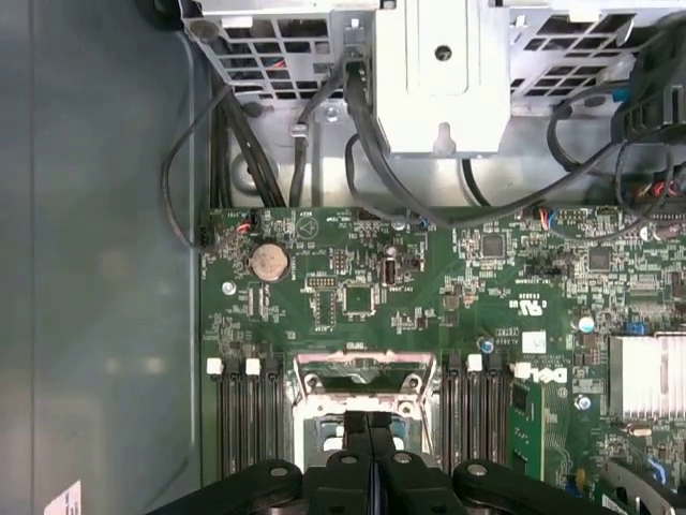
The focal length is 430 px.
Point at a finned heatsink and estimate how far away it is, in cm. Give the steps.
Location: (650, 376)
Endpoints: (647, 336), (647, 417)
Span in the image = 417 - 336 = 81 px
Actual span ≈ 4.3 cm
Depth = focal length × actual span / span in the image = 430 × 4.3 / 81 = 22.8 cm
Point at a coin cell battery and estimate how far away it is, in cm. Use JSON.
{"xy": [268, 261], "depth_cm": 23.1}
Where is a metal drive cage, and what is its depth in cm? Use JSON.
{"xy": [441, 65], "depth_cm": 15.2}
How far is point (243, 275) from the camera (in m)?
0.237
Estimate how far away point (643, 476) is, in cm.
18.8
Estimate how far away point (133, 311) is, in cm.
17.1
